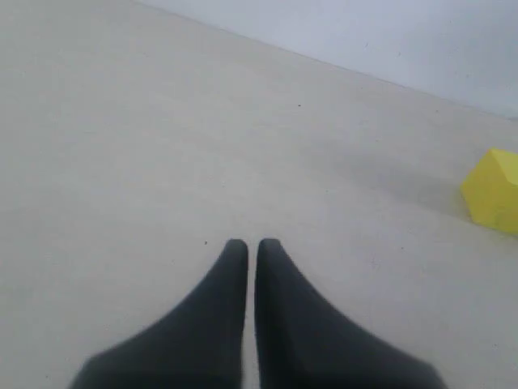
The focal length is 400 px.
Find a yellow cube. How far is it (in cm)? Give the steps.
Pixel: (494, 190)
Edges: (488, 149), (488, 227)
Size in the image = 227 − 149 = 78 px
Actual size ≈ 8.2 cm
Depth = focal length × actual size / size in the image = 400 × 8.2 / 78 = 42.1 cm
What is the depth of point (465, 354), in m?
0.30
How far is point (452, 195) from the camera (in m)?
0.45
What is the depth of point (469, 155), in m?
0.53
